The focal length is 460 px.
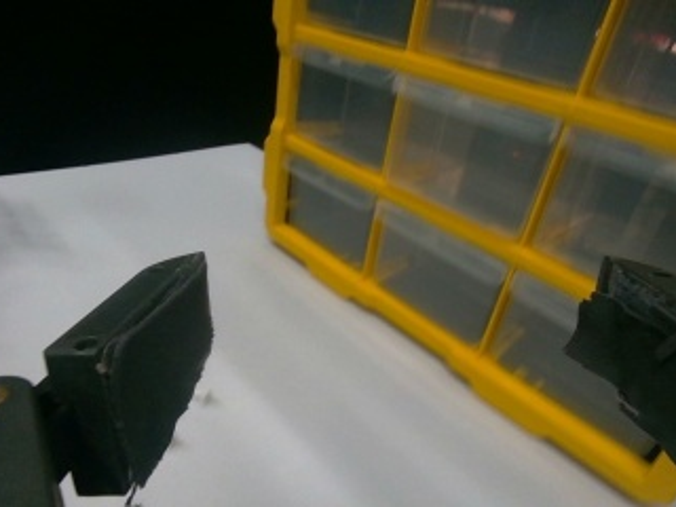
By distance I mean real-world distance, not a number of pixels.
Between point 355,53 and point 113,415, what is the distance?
333mm

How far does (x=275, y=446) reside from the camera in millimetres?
284

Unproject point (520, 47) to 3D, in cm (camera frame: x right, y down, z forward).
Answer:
(10.7, -12.1, 26.5)

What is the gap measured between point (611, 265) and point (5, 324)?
40.0 centimetres

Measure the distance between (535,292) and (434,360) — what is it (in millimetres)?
112

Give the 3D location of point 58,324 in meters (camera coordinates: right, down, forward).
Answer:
(-0.212, 0.054, 0.353)

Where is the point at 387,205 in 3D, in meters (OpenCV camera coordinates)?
(0.039, -0.037, 0.359)

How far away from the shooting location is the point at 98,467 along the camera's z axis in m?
0.07

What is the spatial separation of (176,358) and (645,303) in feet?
0.27

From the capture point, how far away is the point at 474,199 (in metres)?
0.31

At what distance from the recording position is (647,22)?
0.22 meters

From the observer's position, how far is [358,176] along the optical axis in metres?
0.38

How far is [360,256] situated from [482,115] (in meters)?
0.17

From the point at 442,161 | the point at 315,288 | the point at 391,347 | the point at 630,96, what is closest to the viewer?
the point at 630,96

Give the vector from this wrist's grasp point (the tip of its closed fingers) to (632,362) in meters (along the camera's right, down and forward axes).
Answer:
(0.041, 0.013, -0.030)

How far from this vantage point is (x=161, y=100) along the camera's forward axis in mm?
773

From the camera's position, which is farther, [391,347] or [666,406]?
[391,347]

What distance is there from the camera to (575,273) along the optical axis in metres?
0.27

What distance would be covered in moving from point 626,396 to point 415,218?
265 millimetres

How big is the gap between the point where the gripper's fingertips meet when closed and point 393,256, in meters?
0.27

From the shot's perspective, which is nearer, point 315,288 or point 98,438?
point 98,438

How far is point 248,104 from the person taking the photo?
87.9cm

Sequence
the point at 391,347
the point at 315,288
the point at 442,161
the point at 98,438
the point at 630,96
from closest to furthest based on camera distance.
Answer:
the point at 98,438
the point at 630,96
the point at 442,161
the point at 391,347
the point at 315,288

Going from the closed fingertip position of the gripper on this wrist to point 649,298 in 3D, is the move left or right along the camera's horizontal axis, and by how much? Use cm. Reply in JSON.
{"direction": "right", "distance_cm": 4.2}

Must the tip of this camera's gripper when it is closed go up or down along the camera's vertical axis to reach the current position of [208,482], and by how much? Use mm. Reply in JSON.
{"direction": "down", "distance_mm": 123}

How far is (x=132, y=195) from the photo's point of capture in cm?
54.5

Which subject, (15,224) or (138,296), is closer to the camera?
(138,296)
